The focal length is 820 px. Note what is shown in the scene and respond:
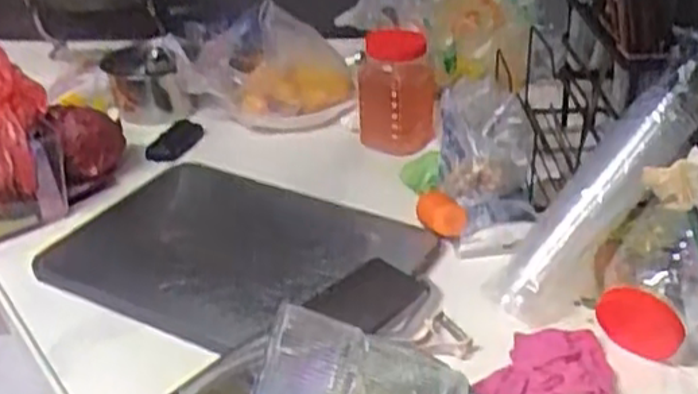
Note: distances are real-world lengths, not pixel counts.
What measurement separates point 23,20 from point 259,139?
0.57 metres

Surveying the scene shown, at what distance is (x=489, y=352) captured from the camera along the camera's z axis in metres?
0.86

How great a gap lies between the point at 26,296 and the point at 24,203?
160 mm

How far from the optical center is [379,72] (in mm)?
1278

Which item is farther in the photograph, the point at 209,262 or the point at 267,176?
the point at 267,176

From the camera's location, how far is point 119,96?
1374 millimetres

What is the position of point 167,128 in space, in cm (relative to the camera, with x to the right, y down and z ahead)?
(-30.1, -11.4, 139.1)

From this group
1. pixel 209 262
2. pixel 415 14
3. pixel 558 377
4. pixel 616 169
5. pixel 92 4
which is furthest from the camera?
pixel 92 4

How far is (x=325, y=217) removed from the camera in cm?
112.8

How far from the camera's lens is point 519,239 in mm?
1017

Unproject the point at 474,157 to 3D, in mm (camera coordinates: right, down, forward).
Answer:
(165, -52, 1073)

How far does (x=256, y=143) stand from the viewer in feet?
4.45

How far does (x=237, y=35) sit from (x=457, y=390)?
39.25 inches

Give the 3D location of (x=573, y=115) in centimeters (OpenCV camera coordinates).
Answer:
(36.7, -13.3, 133.4)

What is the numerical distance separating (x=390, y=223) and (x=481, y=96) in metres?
0.22

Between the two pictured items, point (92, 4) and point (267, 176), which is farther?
point (92, 4)

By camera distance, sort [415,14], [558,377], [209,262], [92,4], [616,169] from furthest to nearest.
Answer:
[92,4] → [415,14] → [209,262] → [616,169] → [558,377]

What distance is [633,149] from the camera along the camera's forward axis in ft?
3.02

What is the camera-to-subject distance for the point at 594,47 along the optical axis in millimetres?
1257

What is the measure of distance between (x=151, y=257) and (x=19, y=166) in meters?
0.24

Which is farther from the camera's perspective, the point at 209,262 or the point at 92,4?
the point at 92,4

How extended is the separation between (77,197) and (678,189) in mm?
877

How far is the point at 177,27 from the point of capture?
1554mm
